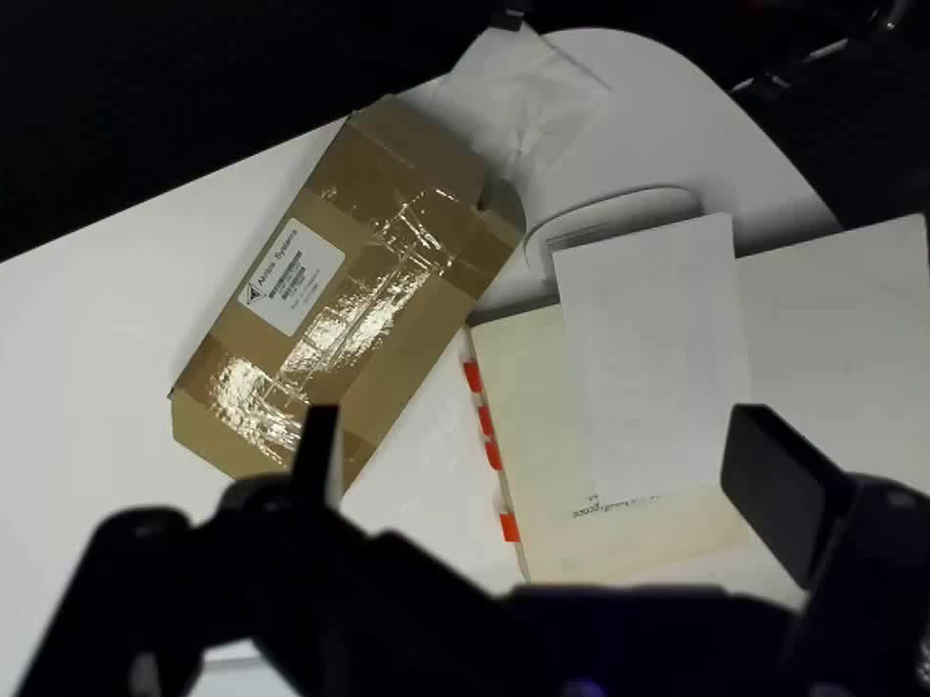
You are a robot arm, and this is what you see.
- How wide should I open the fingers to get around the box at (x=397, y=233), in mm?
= 156
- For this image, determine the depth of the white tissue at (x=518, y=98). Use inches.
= 22.5
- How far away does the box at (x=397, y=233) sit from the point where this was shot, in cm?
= 52.8
